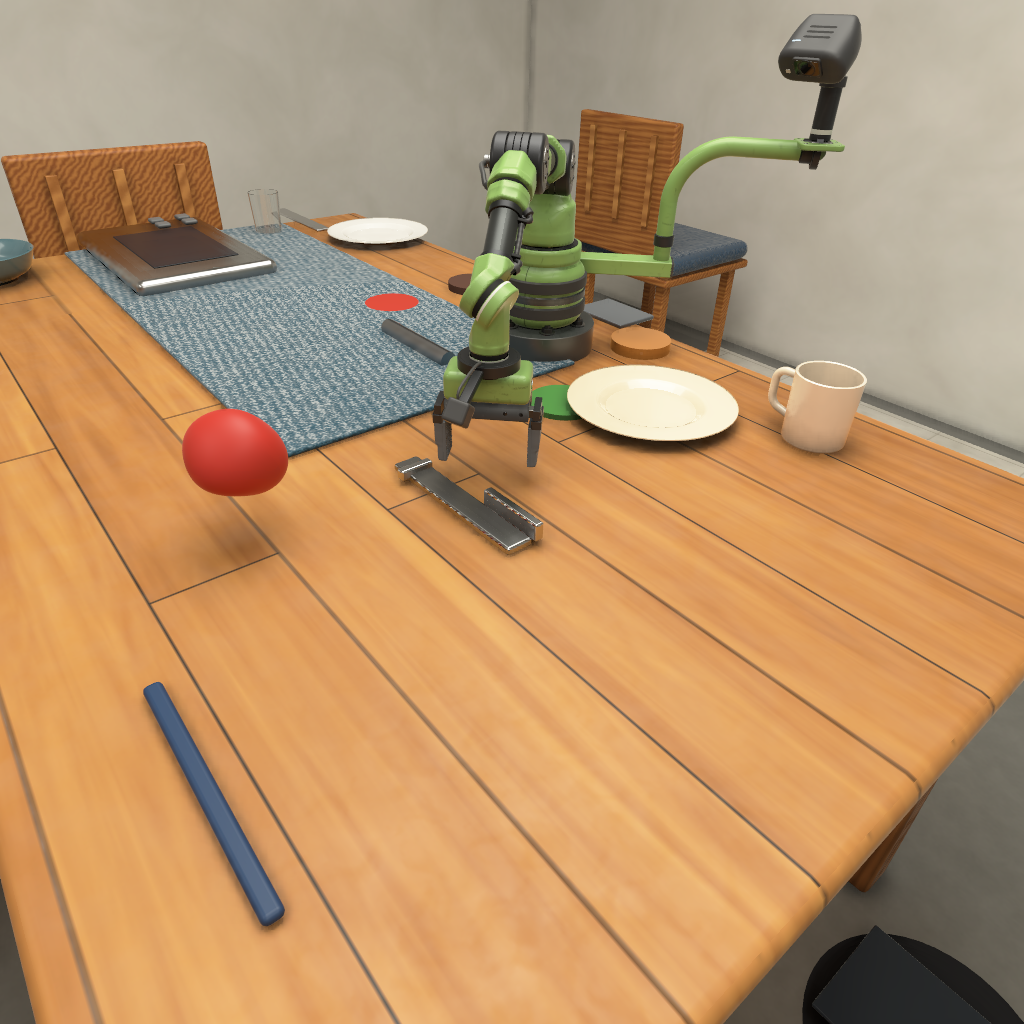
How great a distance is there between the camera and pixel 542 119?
3.68 meters

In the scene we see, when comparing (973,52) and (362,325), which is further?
(973,52)

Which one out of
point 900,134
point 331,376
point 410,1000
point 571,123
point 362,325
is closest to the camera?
point 410,1000

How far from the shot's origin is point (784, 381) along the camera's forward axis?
2.91 meters

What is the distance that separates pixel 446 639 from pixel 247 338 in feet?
2.57

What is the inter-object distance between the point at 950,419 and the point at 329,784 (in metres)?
2.77

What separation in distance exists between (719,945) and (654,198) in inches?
94.94

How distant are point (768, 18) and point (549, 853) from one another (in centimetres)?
309.2

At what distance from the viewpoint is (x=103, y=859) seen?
486 mm

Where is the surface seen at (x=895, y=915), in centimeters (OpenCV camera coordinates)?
(62.9, 66.2, 120.0)

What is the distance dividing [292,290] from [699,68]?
2.34 meters

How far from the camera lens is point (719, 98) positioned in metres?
2.91

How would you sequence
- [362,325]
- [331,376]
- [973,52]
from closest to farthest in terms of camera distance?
[331,376], [362,325], [973,52]

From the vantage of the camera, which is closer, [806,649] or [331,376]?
[806,649]

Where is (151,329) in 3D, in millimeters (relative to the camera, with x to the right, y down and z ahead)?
(-610, -309, 1239)

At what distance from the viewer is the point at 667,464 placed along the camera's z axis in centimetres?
92.5

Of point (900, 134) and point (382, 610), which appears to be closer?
point (382, 610)

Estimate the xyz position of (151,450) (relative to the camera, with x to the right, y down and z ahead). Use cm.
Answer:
(-45.6, -7.8, 92.5)

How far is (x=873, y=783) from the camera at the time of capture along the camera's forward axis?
548 mm

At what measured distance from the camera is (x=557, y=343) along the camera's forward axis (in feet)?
3.77

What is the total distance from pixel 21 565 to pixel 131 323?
691mm

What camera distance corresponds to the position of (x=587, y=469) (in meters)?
0.91

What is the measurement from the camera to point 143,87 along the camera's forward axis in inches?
105.10
